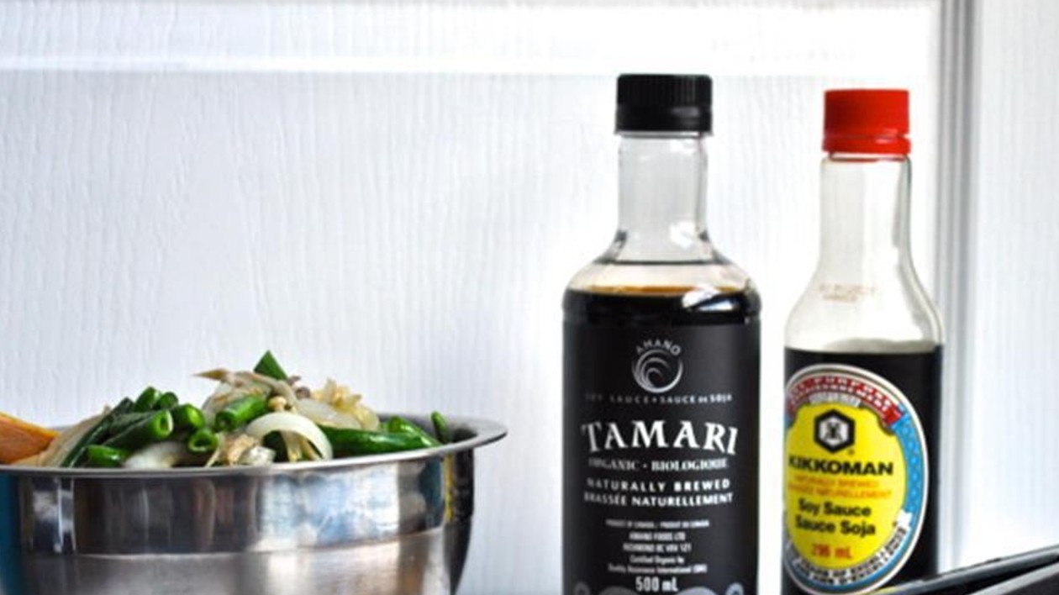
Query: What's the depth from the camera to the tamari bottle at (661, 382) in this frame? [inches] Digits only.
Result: 41.1
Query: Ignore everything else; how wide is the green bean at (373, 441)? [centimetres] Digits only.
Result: 0.8
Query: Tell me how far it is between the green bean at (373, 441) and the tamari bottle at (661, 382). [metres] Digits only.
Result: 0.120
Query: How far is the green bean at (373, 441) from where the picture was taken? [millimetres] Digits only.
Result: 989
